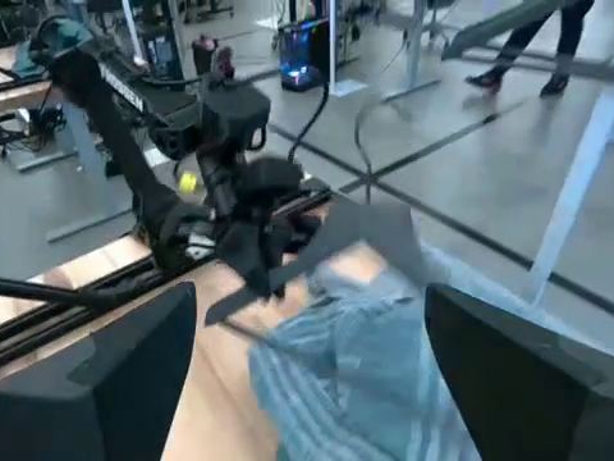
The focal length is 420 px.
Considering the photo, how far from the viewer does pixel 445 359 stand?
0.324ft

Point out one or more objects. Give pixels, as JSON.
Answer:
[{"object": "thin dark hanger", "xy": [310, 250]}]

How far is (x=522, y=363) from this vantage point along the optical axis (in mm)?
74

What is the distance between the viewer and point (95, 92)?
581 mm

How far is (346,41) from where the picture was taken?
14.087ft

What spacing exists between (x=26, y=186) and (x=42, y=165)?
29.3cm

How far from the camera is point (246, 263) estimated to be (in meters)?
0.414

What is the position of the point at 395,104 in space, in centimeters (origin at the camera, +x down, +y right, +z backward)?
(-107.5, 75.0, -359.0)

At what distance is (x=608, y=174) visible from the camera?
2.530 meters

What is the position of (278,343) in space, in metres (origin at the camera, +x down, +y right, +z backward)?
(0.147, -0.038, -0.536)

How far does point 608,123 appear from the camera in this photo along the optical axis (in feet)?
2.016

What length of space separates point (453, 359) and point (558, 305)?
6.459 feet

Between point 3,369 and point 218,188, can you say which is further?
point 3,369

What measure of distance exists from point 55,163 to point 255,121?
318.7 cm

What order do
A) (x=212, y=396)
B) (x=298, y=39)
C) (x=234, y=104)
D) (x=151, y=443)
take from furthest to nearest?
1. (x=298, y=39)
2. (x=212, y=396)
3. (x=234, y=104)
4. (x=151, y=443)

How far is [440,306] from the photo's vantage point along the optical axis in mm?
101

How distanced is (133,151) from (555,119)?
3336 mm

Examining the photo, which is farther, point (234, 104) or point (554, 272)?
point (554, 272)
